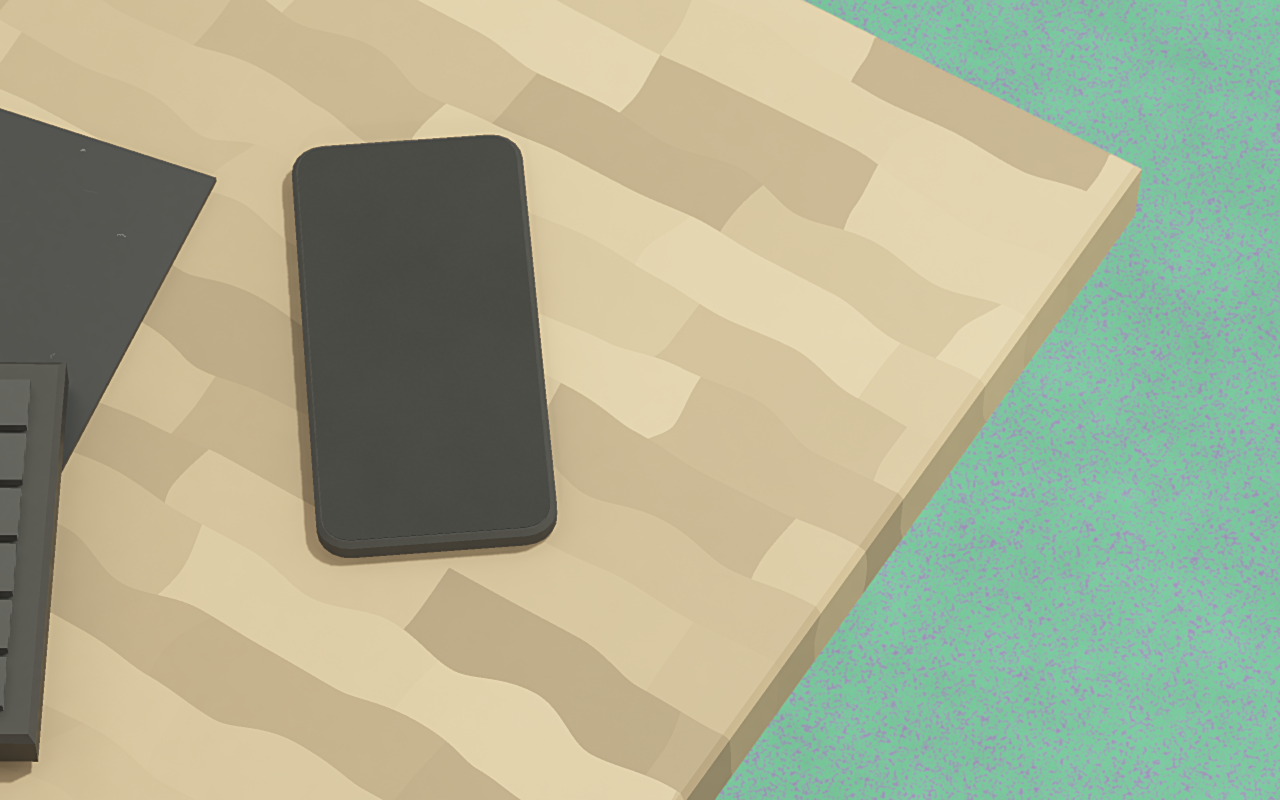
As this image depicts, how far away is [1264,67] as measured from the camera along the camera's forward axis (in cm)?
279.3

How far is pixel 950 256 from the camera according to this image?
167.1 centimetres

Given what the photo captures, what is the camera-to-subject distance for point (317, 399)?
1630 millimetres

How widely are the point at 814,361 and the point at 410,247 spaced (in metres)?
0.13

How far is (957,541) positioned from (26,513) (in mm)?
1087

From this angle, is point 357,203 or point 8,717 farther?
point 357,203

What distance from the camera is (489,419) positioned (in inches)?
64.05

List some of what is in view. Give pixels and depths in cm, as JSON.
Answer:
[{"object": "phone", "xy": [422, 347], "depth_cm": 164.1}]

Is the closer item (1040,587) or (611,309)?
(611,309)

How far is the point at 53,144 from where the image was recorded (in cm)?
168.9

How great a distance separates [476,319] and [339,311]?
0.04 meters

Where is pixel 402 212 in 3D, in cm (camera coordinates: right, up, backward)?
(-7.2, 5.7, -166.8)

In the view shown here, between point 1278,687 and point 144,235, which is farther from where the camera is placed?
point 1278,687

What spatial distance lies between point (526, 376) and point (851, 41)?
165mm

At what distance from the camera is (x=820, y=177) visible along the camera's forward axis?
1.69 m

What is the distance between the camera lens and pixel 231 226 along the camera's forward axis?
1.68 m

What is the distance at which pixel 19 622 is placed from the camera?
1.58 metres

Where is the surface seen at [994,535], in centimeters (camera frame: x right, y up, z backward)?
(16.9, -6.5, -263.6)
